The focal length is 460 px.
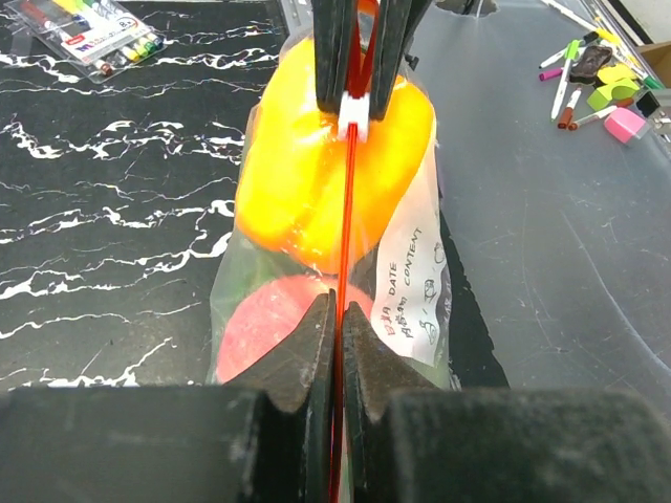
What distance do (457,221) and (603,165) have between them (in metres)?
0.253

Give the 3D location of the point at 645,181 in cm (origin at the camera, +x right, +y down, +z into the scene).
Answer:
(41.4, -9.3, 59.1)

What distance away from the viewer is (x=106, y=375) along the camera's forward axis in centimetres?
36.5

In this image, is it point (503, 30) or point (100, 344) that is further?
point (503, 30)

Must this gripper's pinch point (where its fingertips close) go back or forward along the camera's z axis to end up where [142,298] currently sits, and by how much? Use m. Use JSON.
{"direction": "forward", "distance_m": 0.251}

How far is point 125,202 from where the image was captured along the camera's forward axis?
0.443 m

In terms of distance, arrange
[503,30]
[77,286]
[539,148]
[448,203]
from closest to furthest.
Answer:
[77,286] < [448,203] < [539,148] < [503,30]

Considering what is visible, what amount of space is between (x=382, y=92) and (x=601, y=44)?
0.762 metres

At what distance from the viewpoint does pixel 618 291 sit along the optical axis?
1.624ft

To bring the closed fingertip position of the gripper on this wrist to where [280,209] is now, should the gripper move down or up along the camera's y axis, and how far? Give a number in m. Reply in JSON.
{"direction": "up", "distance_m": 0.035}

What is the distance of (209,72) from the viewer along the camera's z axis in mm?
548

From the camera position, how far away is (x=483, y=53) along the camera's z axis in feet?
2.180

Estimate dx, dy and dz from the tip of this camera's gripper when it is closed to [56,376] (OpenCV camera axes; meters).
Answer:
(-0.222, 0.079, 0.209)

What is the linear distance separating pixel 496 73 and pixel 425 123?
1.841ft

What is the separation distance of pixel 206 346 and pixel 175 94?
301 mm

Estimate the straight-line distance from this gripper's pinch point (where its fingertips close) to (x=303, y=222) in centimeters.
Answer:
3.3

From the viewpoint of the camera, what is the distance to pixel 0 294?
1.250 feet

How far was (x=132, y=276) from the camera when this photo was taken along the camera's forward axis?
0.409 m

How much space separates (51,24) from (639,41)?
2557mm

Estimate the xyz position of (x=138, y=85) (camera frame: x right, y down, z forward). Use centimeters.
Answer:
(-22.3, -18.9, 51.9)

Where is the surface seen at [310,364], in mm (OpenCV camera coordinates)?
(-5, 23, 93)

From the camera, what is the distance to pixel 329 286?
0.156 m

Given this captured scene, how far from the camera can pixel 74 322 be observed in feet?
1.250

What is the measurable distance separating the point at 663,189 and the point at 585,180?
11.9cm

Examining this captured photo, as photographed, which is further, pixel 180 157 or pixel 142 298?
pixel 180 157

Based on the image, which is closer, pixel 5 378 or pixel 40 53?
pixel 5 378

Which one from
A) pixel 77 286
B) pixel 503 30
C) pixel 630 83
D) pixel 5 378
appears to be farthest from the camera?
pixel 503 30
